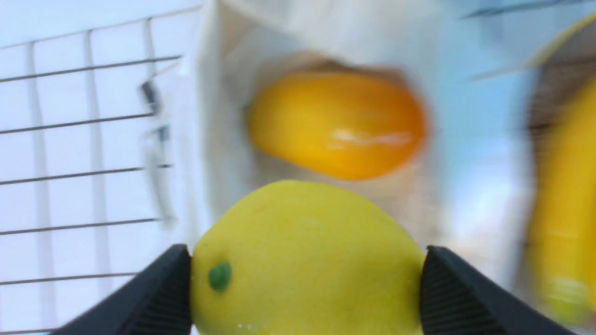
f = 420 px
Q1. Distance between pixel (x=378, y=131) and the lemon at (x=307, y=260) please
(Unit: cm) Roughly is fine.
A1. 15 cm

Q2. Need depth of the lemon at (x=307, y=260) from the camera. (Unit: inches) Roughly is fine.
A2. 4 in

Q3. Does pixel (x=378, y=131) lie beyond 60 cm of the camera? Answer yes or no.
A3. no

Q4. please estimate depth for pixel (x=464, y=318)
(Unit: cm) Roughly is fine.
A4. 9 cm

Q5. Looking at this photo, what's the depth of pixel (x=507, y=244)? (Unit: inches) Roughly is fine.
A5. 11 in

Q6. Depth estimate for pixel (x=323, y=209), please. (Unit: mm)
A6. 109 mm

